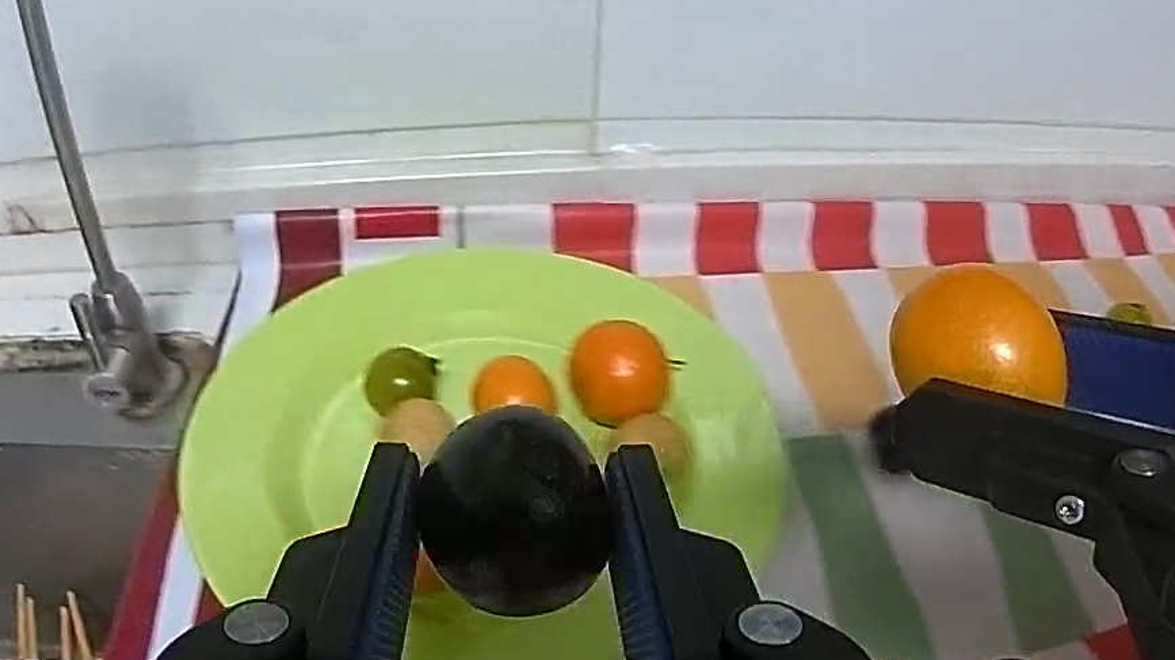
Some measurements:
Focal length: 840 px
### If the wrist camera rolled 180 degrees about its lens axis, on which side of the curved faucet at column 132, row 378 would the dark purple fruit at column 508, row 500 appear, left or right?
Left.

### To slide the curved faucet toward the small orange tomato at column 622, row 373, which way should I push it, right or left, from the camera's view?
Right.

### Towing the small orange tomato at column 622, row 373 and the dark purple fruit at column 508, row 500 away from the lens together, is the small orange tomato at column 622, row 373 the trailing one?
No.

